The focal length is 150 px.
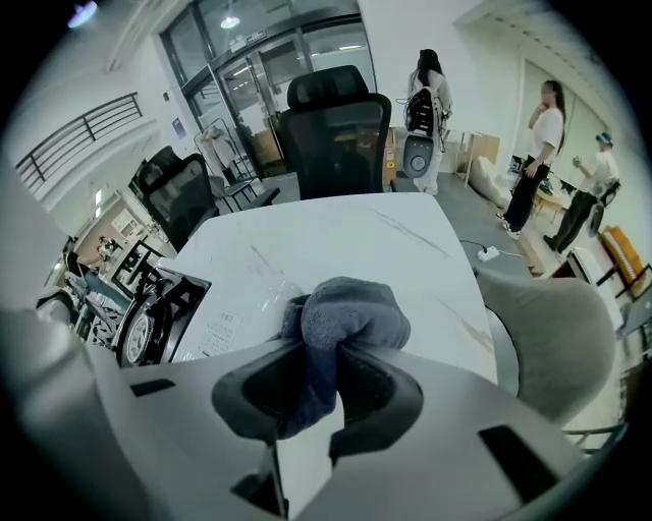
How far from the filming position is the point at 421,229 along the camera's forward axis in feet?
0.764

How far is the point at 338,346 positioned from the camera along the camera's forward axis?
9.4 cm

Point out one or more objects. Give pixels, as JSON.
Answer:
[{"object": "cloth", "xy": [348, 313]}, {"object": "burner", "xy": [143, 325]}]

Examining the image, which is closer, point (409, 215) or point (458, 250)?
point (458, 250)

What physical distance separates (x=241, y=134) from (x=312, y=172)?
9.811 feet

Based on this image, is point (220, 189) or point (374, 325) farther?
point (220, 189)

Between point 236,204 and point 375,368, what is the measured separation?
7.623ft

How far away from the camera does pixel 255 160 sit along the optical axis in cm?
273.5

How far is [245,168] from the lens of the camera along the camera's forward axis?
2.856 m

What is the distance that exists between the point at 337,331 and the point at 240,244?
0.307m

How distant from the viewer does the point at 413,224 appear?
0.244 meters

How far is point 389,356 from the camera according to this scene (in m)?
0.072

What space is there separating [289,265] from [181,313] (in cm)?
16.4

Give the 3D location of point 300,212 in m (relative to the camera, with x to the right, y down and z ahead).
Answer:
(-0.050, -0.120, 0.340)

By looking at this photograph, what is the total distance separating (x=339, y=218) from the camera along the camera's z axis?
0.294 meters

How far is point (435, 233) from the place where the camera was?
0.725 feet

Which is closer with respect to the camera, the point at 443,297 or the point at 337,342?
the point at 337,342

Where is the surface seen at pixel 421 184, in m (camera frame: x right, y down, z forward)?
(1.211, -0.978, 1.567)
